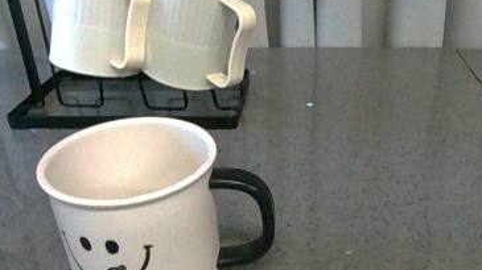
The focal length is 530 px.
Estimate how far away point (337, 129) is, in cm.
51.4
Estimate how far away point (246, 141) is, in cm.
49.5
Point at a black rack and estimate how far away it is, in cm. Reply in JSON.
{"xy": [64, 100], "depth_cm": 57.9}
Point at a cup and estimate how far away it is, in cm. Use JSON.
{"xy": [128, 182], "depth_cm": 34.7}
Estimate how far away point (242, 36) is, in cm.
43.2
